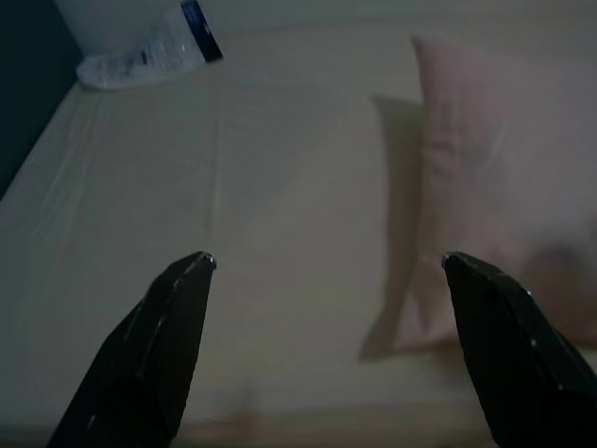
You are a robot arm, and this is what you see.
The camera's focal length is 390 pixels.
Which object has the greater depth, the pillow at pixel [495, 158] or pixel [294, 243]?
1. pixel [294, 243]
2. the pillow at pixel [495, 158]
1

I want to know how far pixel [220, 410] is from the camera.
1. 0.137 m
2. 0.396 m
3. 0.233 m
2

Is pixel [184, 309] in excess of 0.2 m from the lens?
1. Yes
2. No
2

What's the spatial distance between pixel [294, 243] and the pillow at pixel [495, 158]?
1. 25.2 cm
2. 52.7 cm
1

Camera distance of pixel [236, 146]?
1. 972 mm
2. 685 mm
2

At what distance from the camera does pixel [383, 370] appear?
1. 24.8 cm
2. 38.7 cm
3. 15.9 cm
2

